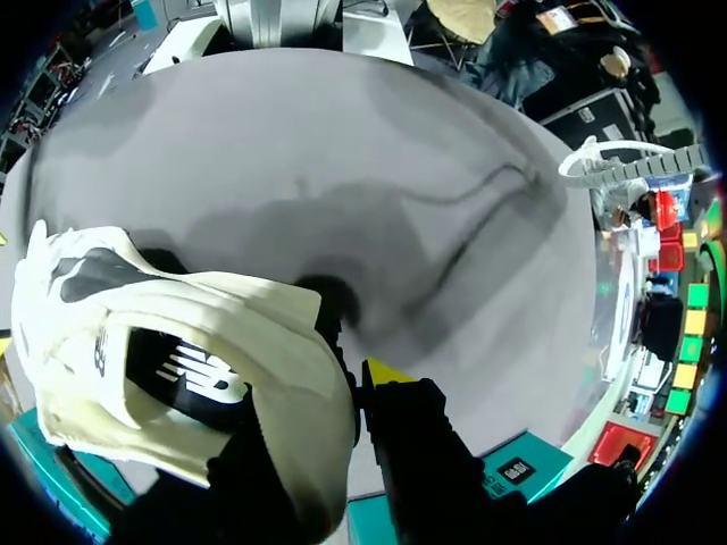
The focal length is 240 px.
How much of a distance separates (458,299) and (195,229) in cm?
28.3

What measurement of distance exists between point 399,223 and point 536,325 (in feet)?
0.934

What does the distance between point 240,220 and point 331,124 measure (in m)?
0.137

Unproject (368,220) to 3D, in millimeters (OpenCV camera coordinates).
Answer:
(13, -49, 229)

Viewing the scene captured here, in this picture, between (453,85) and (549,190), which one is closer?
(453,85)

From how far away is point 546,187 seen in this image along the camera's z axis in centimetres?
30.9

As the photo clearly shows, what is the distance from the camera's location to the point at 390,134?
0.235 meters

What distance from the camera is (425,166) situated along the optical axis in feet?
0.803

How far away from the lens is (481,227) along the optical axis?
26.3 centimetres

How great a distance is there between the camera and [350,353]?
224 millimetres

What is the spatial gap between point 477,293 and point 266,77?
36.3 centimetres

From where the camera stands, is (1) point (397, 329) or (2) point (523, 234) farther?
(2) point (523, 234)

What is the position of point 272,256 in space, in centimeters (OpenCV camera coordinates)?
(-7.5, -1.4, 20.7)

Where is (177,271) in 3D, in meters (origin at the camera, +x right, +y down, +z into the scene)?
(-0.170, 0.000, 0.185)

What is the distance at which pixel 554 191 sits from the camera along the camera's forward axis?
317mm

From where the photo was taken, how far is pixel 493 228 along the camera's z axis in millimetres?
269

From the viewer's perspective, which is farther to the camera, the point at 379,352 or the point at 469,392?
the point at 469,392

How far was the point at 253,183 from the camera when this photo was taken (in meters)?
0.202

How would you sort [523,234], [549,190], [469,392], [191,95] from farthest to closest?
[549,190] > [523,234] > [469,392] > [191,95]

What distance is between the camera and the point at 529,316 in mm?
290

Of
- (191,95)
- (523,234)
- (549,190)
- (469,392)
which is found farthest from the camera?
(549,190)

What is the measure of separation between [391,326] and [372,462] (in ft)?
0.603

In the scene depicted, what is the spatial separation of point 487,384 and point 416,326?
158mm
